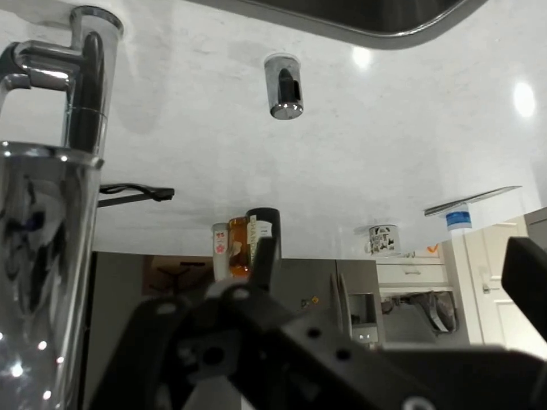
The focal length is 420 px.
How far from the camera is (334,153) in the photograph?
785 millimetres

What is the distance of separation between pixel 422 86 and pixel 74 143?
1.443 feet

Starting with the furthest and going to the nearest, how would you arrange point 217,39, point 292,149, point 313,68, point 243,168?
point 243,168, point 292,149, point 313,68, point 217,39

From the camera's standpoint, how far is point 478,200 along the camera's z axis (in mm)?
1099

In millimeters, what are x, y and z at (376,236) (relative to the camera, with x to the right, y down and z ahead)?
(329, 100, 1302)

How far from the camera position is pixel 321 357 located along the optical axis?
0.083 metres

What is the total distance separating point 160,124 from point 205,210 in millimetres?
473

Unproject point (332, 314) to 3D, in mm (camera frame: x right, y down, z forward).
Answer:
(388, 718, 2710)

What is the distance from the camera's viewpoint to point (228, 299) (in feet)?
0.375

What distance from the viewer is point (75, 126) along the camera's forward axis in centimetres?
41.0

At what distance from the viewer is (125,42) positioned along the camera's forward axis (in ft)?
1.593

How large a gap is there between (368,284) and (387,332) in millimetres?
469

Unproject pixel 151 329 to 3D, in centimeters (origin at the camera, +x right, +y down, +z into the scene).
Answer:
(-2.8, 3.0, 10.2)

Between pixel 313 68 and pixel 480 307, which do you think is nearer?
pixel 313 68

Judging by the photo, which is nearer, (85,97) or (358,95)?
(85,97)

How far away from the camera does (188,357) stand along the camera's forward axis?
0.368 feet

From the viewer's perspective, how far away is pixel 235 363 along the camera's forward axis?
118 mm

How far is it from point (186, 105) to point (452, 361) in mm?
581

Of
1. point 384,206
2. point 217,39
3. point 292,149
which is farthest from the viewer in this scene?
point 384,206

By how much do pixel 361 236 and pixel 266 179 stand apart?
2.264 feet

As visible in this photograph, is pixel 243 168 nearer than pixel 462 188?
Yes

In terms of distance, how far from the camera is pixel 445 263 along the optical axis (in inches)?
132.35

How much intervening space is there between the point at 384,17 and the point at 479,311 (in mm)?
3254
